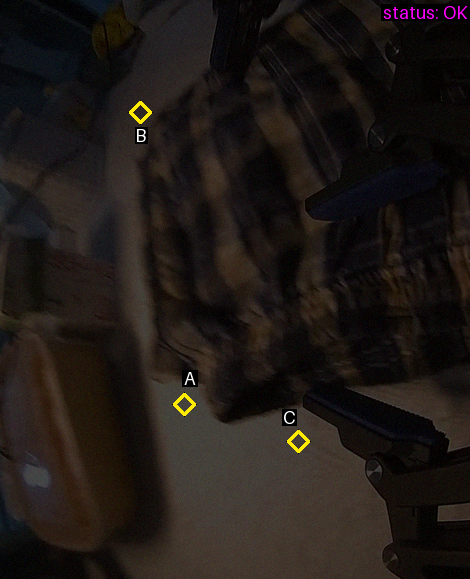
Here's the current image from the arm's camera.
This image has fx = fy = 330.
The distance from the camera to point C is 15 centimetres.
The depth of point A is 20 centimetres.
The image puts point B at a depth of 33 centimetres.
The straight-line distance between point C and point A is 8 centimetres.
